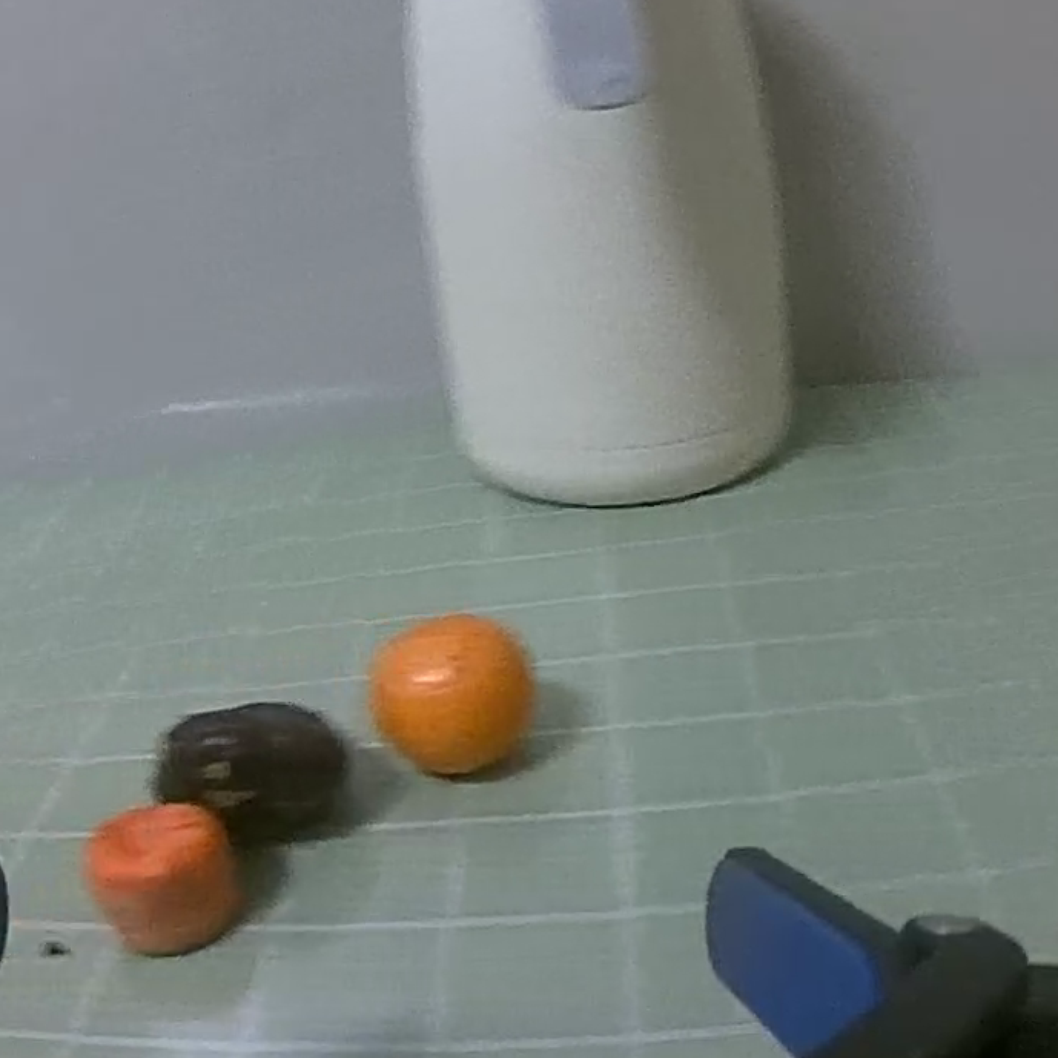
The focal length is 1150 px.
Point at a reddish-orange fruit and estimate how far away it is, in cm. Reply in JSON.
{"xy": [162, 877], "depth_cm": 22.1}
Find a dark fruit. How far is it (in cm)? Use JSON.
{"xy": [254, 767], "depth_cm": 23.9}
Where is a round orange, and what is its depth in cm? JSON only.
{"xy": [449, 693], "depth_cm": 25.2}
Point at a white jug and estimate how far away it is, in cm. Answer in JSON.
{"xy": [599, 160], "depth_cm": 33.0}
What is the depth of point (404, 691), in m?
0.255
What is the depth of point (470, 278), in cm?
37.5
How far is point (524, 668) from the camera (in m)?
0.259
